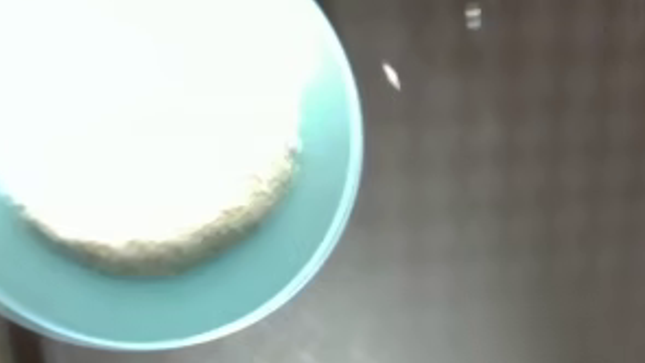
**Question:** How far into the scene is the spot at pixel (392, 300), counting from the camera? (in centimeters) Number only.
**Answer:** 26.5

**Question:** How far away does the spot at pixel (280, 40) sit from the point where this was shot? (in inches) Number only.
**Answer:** 8.6

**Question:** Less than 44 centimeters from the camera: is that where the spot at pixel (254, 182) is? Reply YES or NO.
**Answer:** YES

